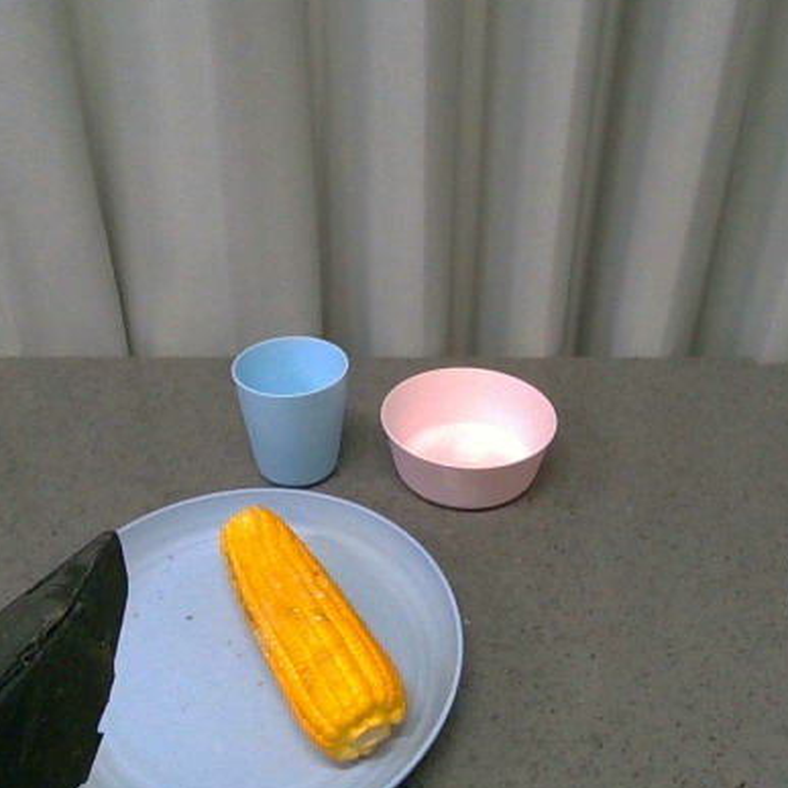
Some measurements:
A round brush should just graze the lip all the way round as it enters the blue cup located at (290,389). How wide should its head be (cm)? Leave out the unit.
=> 7.1
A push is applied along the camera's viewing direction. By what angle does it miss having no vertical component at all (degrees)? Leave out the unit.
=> 31
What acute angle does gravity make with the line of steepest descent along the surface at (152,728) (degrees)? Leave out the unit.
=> 87
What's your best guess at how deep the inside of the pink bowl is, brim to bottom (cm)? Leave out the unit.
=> 4.1
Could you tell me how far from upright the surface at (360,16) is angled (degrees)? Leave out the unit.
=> 3
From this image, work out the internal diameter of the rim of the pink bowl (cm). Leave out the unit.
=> 11.8
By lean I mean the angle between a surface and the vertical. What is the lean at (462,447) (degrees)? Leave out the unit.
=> 82
